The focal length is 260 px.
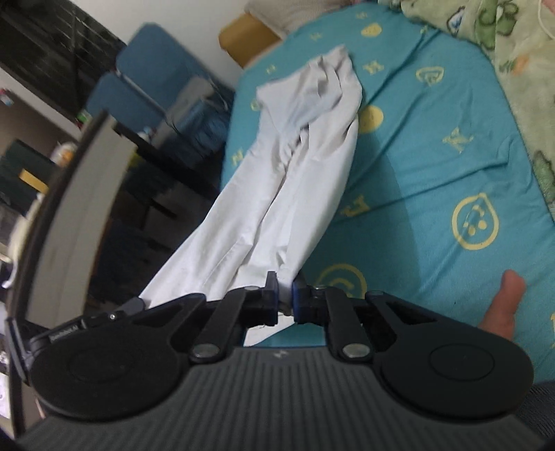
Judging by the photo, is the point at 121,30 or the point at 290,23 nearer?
the point at 290,23

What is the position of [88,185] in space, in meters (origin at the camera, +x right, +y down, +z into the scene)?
(-0.574, -0.088, 0.606)

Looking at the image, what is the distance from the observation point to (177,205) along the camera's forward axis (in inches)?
64.56

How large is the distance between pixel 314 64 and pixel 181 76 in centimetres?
100.8

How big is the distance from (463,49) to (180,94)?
4.430ft

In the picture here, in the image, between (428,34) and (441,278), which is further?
(428,34)

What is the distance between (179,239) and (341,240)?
1.295 metres

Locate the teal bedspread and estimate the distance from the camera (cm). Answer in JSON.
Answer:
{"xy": [434, 156], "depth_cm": 33.1}

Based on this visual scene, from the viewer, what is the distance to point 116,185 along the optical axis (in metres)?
0.703

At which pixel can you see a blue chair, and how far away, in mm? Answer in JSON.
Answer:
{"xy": [146, 87], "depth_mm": 1215}

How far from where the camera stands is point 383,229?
33.0 centimetres

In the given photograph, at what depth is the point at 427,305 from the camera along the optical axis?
0.828ft

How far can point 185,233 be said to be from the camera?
1.435m

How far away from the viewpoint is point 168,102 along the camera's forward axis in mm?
1314

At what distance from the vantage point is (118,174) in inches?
28.35

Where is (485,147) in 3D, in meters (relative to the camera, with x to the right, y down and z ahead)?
(0.305, -0.101, 0.288)

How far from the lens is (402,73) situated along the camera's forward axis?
1.481 ft

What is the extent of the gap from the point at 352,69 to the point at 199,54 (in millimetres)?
1038
